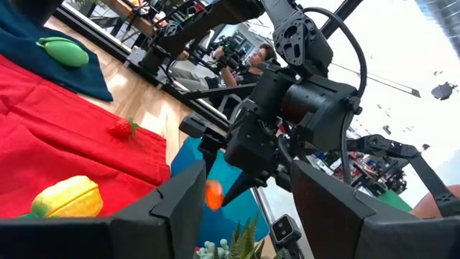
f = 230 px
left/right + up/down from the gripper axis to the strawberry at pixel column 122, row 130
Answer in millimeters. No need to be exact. 193 left, 75 down
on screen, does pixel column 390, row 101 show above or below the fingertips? above
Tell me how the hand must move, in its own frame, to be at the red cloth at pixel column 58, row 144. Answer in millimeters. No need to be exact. 225 left, 58 down, 166 forward
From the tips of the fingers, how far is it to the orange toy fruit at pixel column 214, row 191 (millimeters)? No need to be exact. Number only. 244
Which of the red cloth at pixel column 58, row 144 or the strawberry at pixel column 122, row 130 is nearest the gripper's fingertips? red cloth
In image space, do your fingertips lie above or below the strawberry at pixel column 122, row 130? below
